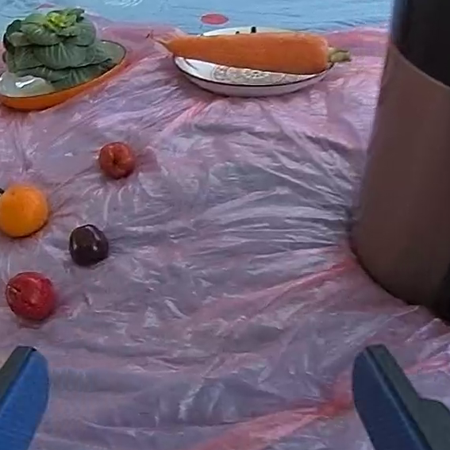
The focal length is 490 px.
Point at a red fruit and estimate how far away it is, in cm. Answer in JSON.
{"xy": [31, 296], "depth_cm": 31.4}
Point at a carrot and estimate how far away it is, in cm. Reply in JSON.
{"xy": [269, 52], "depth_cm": 52.0}
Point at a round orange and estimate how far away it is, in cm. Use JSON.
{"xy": [22, 209], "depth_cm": 37.8}
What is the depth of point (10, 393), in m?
0.09
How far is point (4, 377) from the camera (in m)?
0.10
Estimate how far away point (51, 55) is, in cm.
53.3
